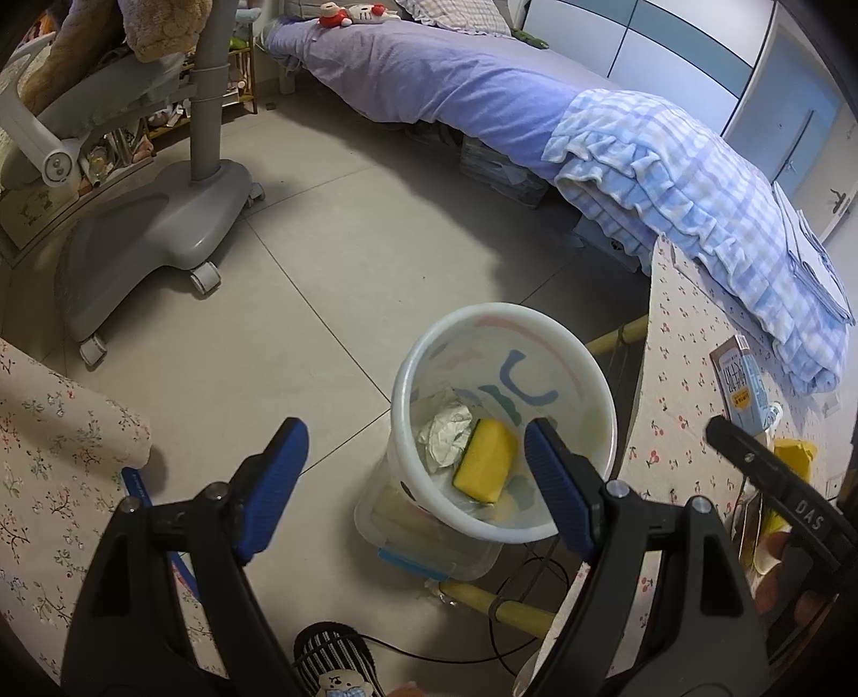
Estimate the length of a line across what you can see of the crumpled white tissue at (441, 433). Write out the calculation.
True size ≈ 5.3 cm
Endpoints: (427, 421), (462, 452)
Size in the image = √((462 - 427)² + (452 - 421)²) = 47 px
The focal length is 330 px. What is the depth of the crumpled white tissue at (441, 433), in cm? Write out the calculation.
Distance = focal length · true size / size in the image = 330 · 5.3 / 47 = 37.2 cm
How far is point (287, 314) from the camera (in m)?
0.587
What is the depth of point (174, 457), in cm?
41.6
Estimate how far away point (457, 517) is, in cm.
18.0
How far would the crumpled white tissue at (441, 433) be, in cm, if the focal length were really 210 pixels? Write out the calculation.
Distance = focal length · true size / size in the image = 210 · 5.3 / 47 = 23.7 cm
